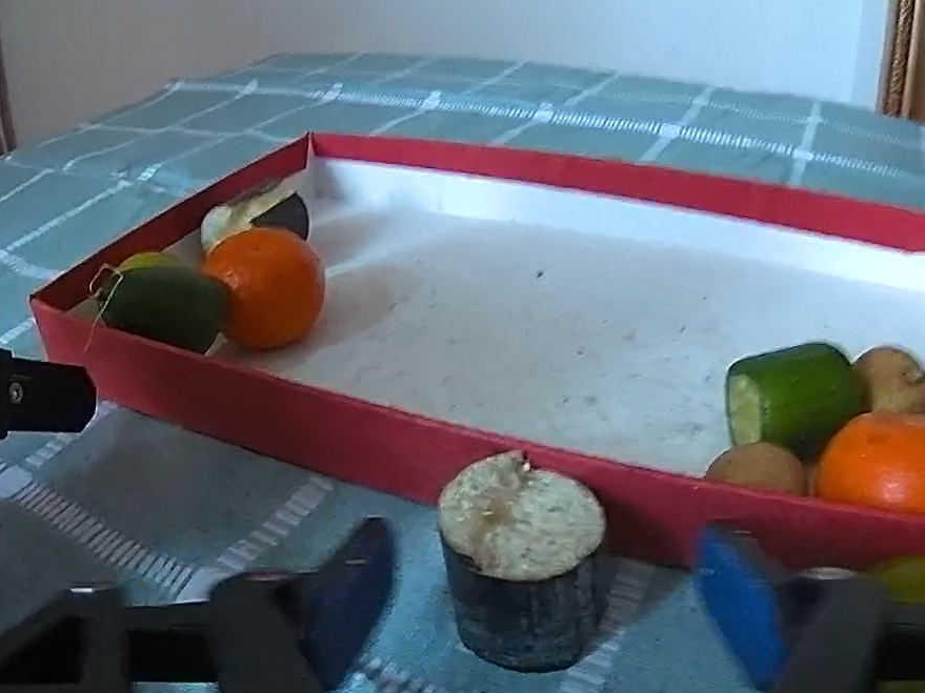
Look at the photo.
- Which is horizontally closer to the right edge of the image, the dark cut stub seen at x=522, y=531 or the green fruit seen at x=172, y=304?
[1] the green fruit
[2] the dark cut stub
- [2]
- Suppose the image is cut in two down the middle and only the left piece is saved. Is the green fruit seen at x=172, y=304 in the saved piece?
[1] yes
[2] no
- [1]
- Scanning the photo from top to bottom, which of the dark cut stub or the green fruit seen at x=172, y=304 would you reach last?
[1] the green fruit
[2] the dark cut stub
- [2]
